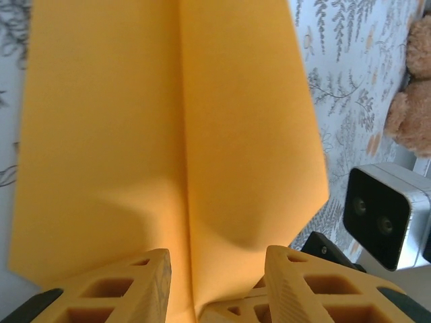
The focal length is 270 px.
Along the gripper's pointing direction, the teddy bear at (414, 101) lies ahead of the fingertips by 31.4 centimeters.
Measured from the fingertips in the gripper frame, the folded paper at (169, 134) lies 1.8 centimeters to the left, 3.9 centimeters up and 2.0 centimeters forward.
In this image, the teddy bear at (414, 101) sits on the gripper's right.
